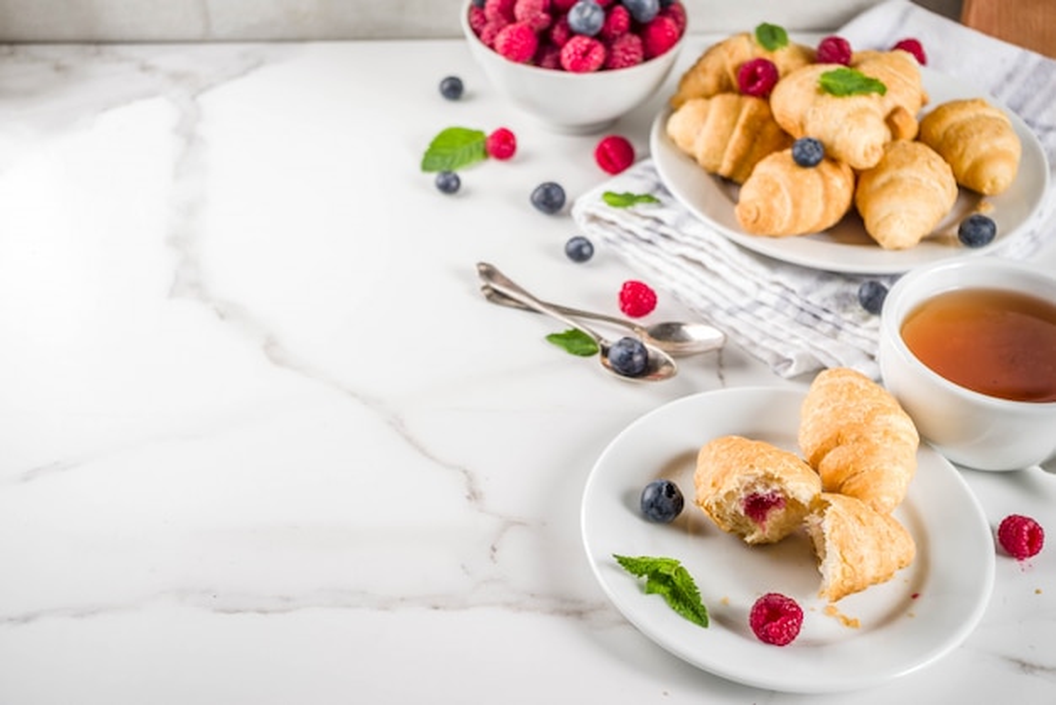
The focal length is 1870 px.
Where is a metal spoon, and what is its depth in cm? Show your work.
Pixel: (648, 334)
Edge pixels: (481, 292), (722, 344)
Apparent size = √((722 - 481)² + (344 - 292)²) = 247 px
Actual size ≈ 12.1 cm
Depth = focal length × actual size / apparent size = 1870 × 12.1 / 247 = 91.6 cm
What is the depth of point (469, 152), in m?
1.042
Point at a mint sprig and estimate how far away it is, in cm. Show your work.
Pixel: (668, 584)
Edge pixels: (613, 554), (707, 616)
Apparent size = √((707 - 613)² + (616 - 554)²) = 113 px
Actual size ≈ 4.7 cm
Depth = focal length × actual size / apparent size = 1870 × 4.7 / 113 = 77.8 cm
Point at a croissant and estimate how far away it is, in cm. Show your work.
Pixel: (731, 61)
Edge pixels: (678, 83), (810, 48)
Apparent size = √((810 - 678)² + (83 - 48)²) = 137 px
Actual size ≈ 7.4 cm
Depth = focal length × actual size / apparent size = 1870 × 7.4 / 137 = 101.0 cm
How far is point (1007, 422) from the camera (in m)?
0.812
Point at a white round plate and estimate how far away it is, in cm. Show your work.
Pixel: (785, 564)
Edge pixels: (586, 493), (977, 621)
Apparent size = √((977 - 586)² + (621 - 493)²) = 411 px
Actual size ≈ 17.4 cm
Depth = focal length × actual size / apparent size = 1870 × 17.4 / 411 = 79.2 cm
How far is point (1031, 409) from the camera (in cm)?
80.4
